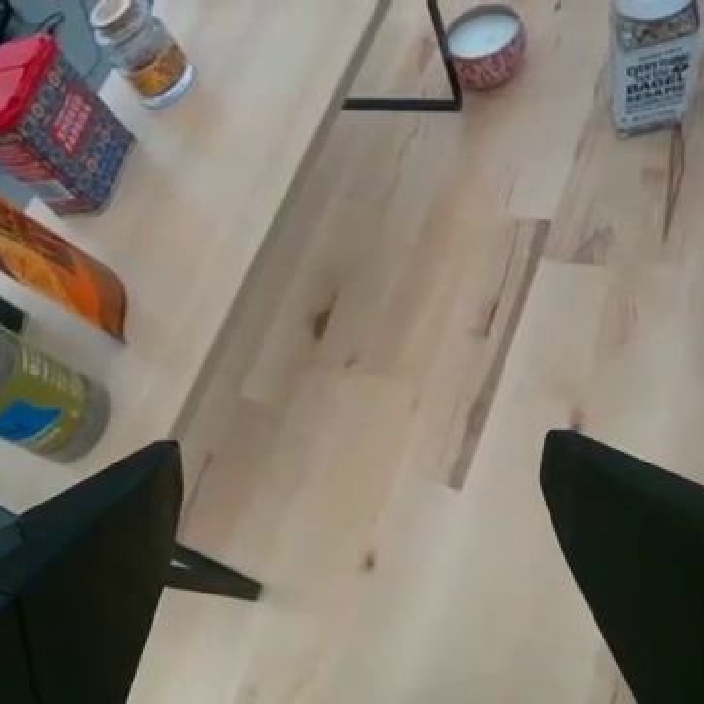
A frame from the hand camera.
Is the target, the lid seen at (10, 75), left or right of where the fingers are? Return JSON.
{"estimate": "left"}
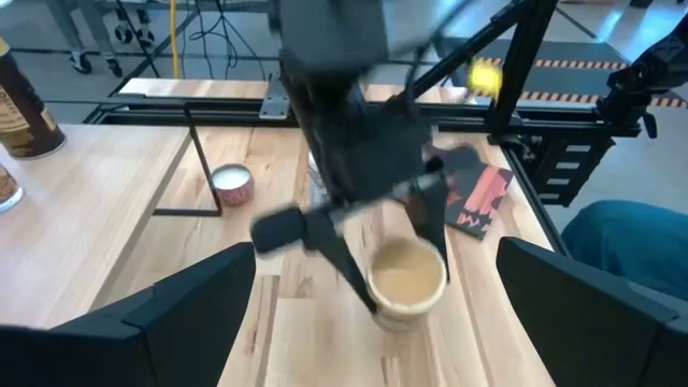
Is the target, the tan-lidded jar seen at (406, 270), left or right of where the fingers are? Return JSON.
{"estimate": "right"}
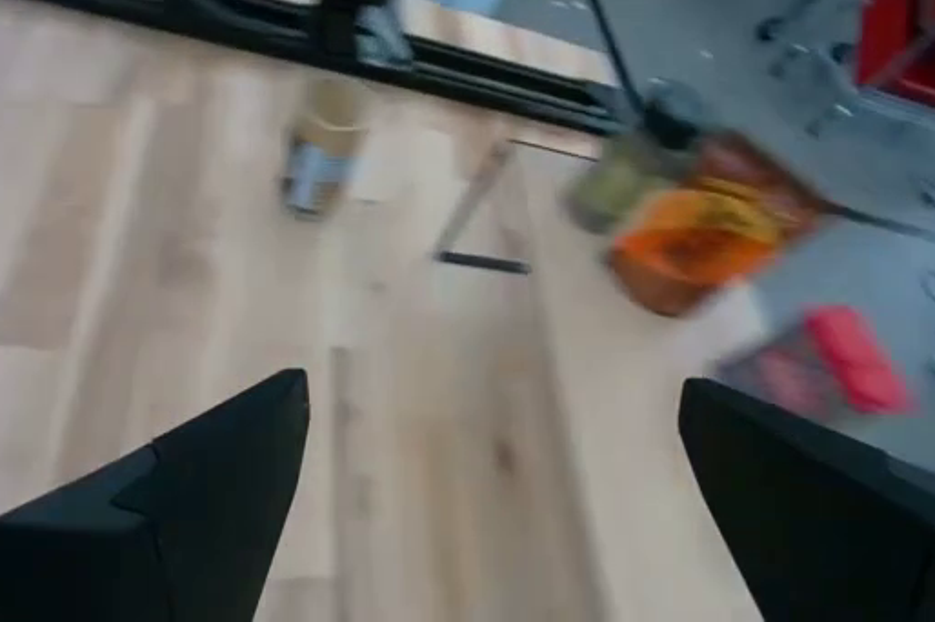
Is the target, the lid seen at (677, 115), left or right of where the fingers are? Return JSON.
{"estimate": "right"}
